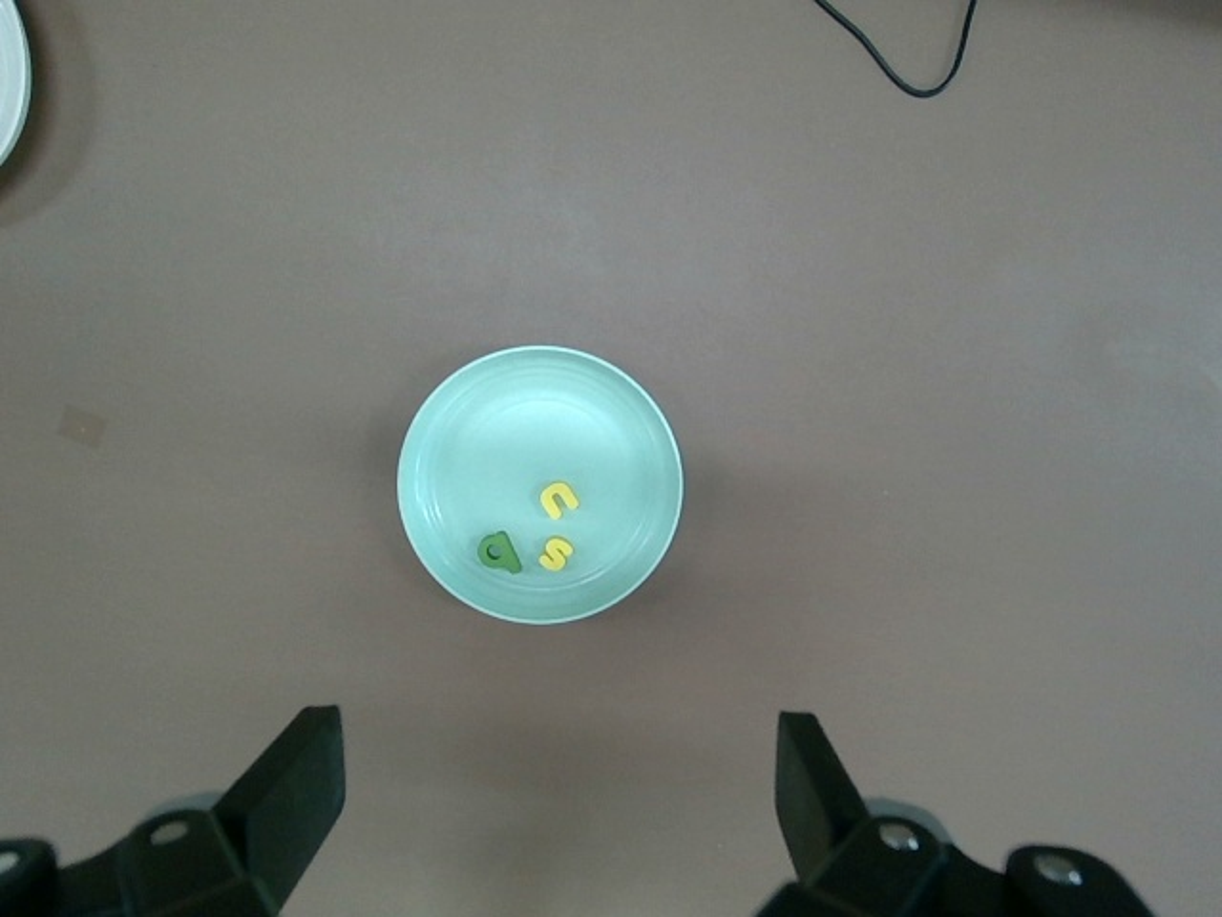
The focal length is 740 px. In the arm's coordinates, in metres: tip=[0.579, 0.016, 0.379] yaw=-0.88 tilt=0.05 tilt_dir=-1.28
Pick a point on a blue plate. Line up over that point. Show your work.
Blue plate: at (541, 472)
Where the gripper would land: (571, 474)
Gap right in the image ≈ -0.021 m
Gap up in the image ≈ 0.001 m
Image right, in the arm's axes = (cos(yaw), sin(yaw)) = (cos(-0.88), sin(-0.88)) = (0.637, -0.771)
Image up, in the arm's axes = (-sin(yaw), cos(yaw)) = (0.771, 0.637)
Move = gap right × image right + gap up × image up = -0.021 × (0.637, -0.771) + 0.001 × (0.771, 0.637) = (-0.013, 0.017) m
Goal = tip + move = (0.579, 0.016) + (-0.013, 0.017) = (0.566, 0.033) m
Length of the move = √((-0.013)² + 0.017²) = 0.021 m
Lined up already (within 0.02 m)? 0.021 ≥ 0.02, so no
